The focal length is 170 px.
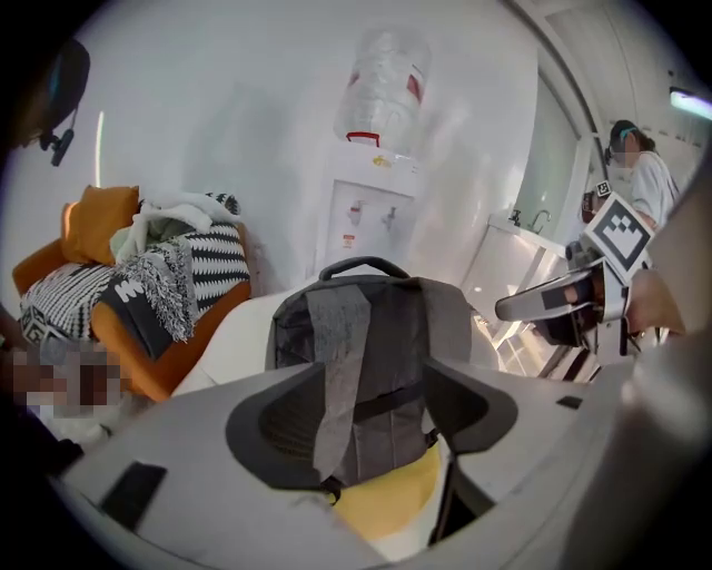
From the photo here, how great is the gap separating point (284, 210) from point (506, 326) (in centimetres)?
133.6

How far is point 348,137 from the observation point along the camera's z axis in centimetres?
40.6

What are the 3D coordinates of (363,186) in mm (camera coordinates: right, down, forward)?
(-4, -242, 403)

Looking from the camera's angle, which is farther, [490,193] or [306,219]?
[490,193]

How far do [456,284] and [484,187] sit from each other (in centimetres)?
66.5

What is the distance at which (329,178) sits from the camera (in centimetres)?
37.3

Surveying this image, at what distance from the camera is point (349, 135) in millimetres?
401

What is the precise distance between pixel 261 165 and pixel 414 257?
2.802 feet

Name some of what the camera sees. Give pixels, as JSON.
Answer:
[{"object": "water dispenser", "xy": [367, 216]}, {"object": "orange chair", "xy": [172, 363]}]

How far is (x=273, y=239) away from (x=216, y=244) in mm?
306

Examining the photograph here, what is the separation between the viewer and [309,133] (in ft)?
1.683

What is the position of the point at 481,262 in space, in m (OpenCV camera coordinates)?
(0.782, -0.116, 0.995)

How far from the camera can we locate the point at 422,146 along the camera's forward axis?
623mm

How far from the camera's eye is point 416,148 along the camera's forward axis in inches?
24.61

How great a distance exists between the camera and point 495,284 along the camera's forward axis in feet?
2.934

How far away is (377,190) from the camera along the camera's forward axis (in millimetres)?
417

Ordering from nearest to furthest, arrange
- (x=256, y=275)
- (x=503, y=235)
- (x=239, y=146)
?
(x=239, y=146), (x=256, y=275), (x=503, y=235)

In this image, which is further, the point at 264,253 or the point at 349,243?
the point at 264,253
